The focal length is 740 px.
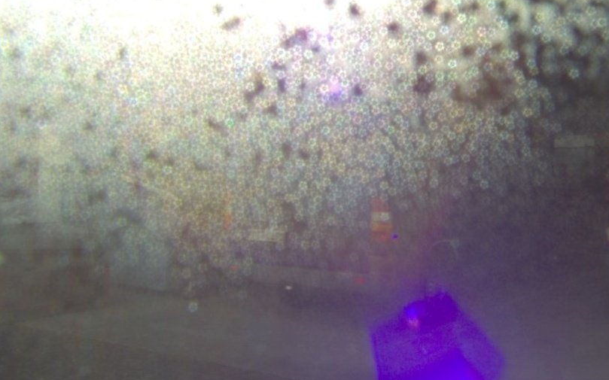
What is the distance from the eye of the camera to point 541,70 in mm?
18692

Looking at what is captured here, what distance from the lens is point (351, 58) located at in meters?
19.1

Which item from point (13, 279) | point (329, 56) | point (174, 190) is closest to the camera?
point (13, 279)

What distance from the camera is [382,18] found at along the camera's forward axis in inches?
616

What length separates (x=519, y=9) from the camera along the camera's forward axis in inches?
563

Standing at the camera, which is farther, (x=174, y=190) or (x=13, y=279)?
(x=174, y=190)

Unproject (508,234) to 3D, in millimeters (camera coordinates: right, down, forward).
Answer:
(2372, 497, 8455)

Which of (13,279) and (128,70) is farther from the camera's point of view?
(128,70)

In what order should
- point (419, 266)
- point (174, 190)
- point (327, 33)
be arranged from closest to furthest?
point (419, 266) → point (174, 190) → point (327, 33)

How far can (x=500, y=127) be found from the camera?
9.14 meters

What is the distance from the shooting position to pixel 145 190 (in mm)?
8652

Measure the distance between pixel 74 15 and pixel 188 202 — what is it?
36.3 feet

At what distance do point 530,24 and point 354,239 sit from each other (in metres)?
10.4

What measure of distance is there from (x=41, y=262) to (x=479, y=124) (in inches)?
187

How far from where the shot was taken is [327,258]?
6660 millimetres

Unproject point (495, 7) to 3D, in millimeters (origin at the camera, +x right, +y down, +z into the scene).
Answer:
(3821, -3489, 14334)

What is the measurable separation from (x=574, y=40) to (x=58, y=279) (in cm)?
1259

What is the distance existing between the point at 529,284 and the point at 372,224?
4.36m

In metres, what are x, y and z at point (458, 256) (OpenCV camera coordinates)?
(1.58, 0.65, 7.47)

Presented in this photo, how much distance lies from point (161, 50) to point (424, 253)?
15380 mm

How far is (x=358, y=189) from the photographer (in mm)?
6454

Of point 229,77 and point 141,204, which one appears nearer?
point 141,204

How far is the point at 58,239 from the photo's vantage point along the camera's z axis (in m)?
7.86
